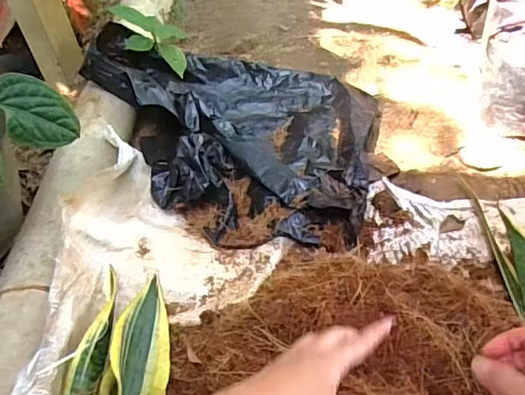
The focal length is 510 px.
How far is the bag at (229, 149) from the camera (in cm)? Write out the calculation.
Opposite edges: (81, 70), (376, 143)
Real size ≈ 42.3 cm
Size in the image = √((376 - 81)² + (143 - 70)²) = 304 px
Distance from the camera = focal length · real size / size in the image = 510 · 42.3 / 304 = 71.0 cm
